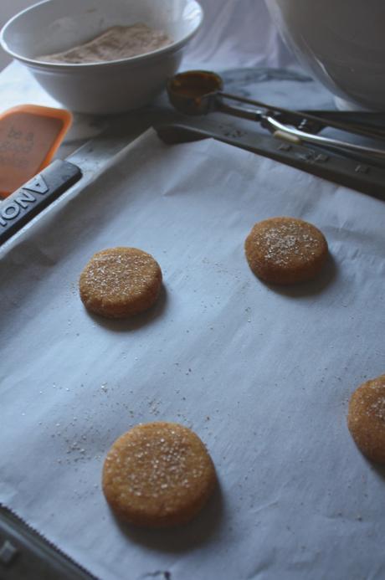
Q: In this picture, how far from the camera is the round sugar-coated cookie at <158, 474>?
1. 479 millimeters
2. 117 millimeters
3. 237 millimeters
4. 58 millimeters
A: 1
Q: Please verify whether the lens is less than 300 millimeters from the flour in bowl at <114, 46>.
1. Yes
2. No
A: 2
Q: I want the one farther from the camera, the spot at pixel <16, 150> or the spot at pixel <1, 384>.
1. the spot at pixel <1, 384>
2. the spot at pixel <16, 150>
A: 2
